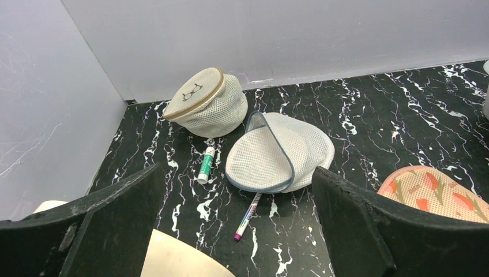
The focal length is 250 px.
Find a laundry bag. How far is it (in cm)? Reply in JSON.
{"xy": [207, 106], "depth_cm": 51.3}
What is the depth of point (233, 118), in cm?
55.4
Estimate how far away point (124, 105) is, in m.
0.745
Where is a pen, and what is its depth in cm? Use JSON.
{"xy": [241, 228], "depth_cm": 40.8}
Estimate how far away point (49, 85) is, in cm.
49.3
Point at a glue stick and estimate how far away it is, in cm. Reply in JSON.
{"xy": [204, 171], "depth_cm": 48.8}
